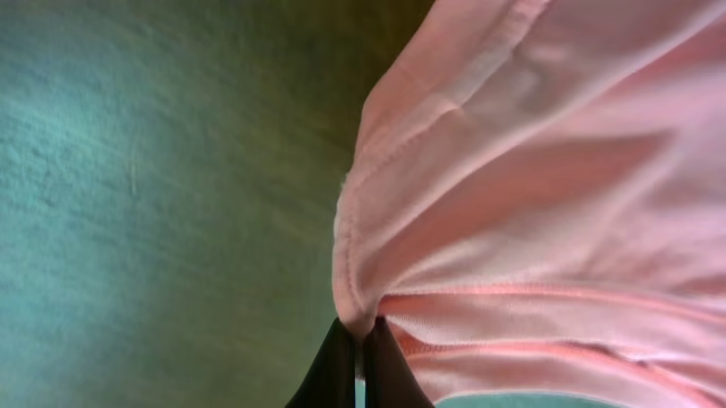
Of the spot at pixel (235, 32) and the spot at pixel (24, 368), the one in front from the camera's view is the spot at pixel (235, 32).
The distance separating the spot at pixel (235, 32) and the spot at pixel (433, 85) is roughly 6cm.
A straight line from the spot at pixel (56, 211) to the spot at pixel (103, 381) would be 10cm long.
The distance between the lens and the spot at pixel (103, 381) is 18cm.
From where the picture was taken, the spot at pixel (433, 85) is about 10cm away.
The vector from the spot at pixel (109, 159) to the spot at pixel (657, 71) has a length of 18cm.
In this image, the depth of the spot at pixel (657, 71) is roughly 11cm.
